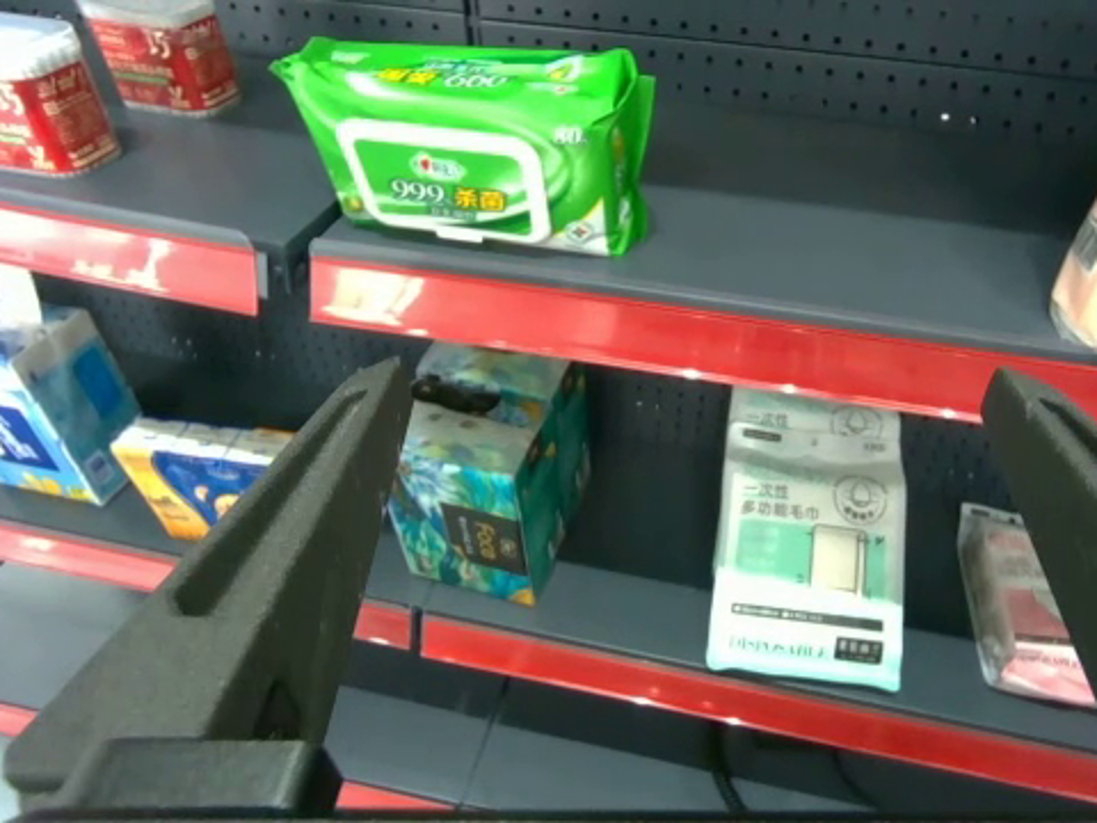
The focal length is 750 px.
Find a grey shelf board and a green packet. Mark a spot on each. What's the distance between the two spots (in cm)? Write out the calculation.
Grey shelf board: at (871, 229), depth ≈ 48.2 cm
Green packet: at (481, 140), depth ≈ 37.8 cm
Offset across the image ≈ 22.8 cm
Depth offset = 48.2 - 37.8 = 10.4 cm
Straight-line distance = √(offset across the image² + depth offset²) = √(22.8² + 10.4²) = 25.1 cm
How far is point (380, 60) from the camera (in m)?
0.40
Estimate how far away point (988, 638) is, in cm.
68.4
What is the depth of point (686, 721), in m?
0.95
